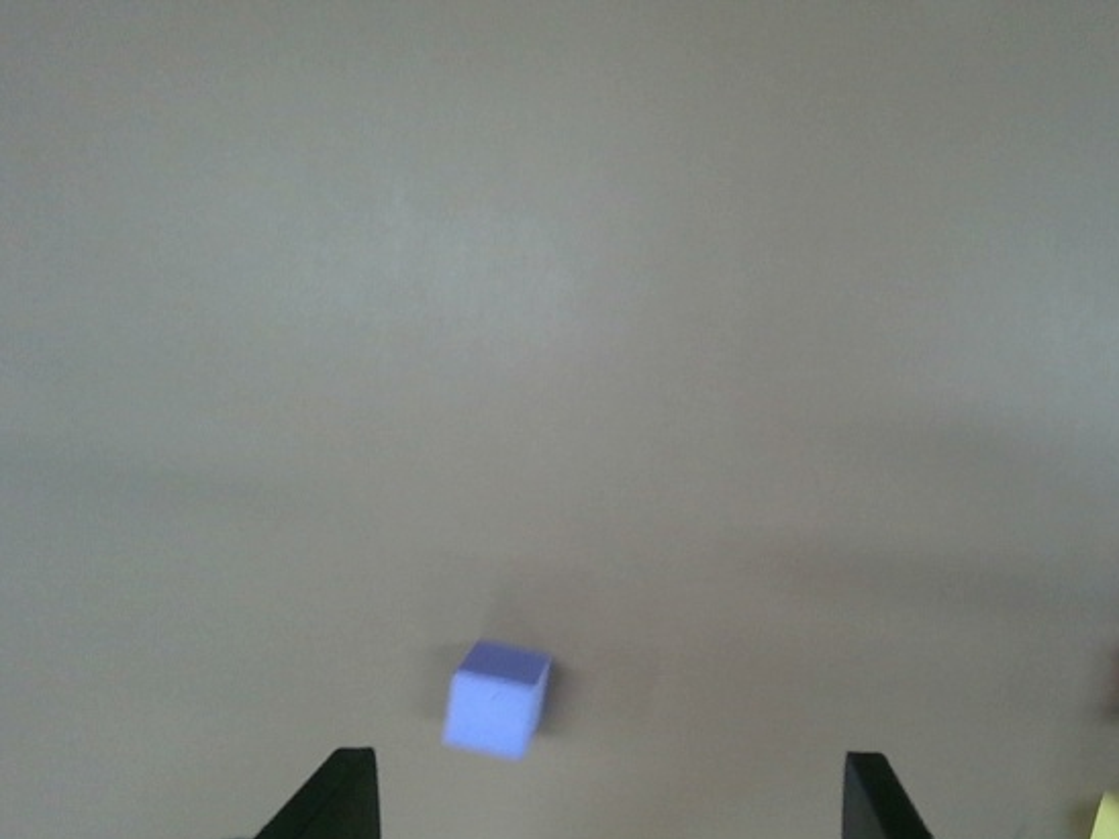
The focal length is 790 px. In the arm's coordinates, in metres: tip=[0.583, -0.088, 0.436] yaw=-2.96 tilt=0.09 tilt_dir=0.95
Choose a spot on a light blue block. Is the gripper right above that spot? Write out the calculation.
Light blue block: pixel (497, 688)
Spot straight below the gripper: (683, 493)
Error right in the picture: about -0.137 m
Error up in the picture: about -0.137 m
Picture right, in the arm's axes = (cos(yaw), sin(yaw)) = (cos(-2.96), sin(-2.96)) = (-0.984, -0.181)
Picture up, in the arm's axes = (-sin(yaw), cos(yaw)) = (0.181, -0.984)
Move = error right * picture right + error up * picture up = -0.137 * (-0.984, -0.181) + (-0.137) * (0.181, -0.984) = (0.110, 0.160) m
Goal = tip + move = (0.583, -0.088) + (0.110, 0.160) = (0.693, 0.072) m
Distance to move = sqrt(0.110^2 + 0.160^2) = 0.194 m
Lined up (within 0.02 m)? 0.194 >= 0.02, so no
